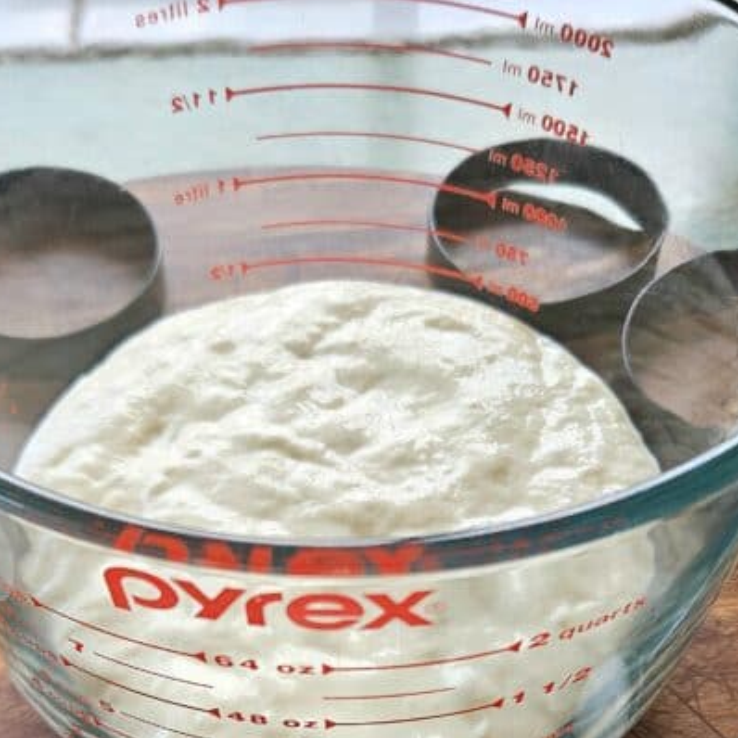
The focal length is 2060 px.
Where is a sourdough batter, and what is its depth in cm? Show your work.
Position in the image: (338, 470)
Opposite edges: (30, 549), (651, 549)
Span in the image = 651 - 30 = 621 px
Actual span ≈ 15.1 cm
Depth = focal length × actual span / span in the image = 2060 × 15.1 / 621 = 50.1 cm
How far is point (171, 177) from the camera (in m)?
0.60
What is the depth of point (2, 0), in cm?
51.2
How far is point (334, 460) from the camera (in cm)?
51.7
